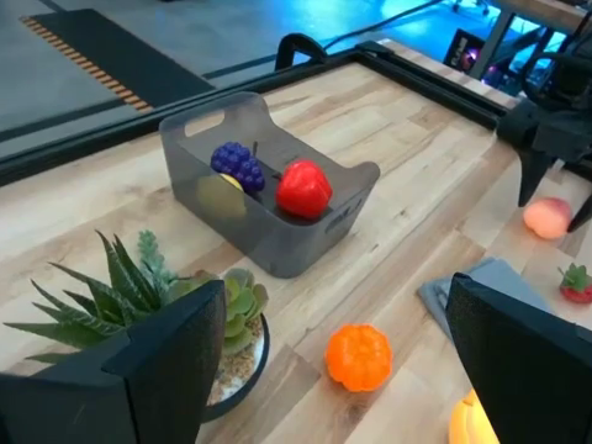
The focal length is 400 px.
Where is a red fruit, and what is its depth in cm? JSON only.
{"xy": [580, 285], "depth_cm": 41.3}
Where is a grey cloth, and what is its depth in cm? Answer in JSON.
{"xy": [492, 271], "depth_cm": 42.0}
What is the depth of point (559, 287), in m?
0.44
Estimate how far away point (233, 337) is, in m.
0.26
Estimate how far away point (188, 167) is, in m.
0.38
